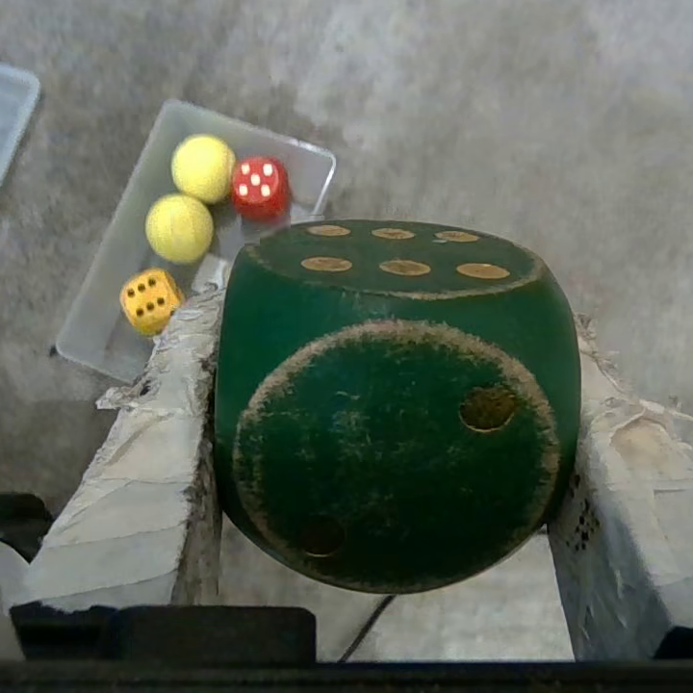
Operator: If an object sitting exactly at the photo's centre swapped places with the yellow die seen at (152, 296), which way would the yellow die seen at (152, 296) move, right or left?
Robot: right
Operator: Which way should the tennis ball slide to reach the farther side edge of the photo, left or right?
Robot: right
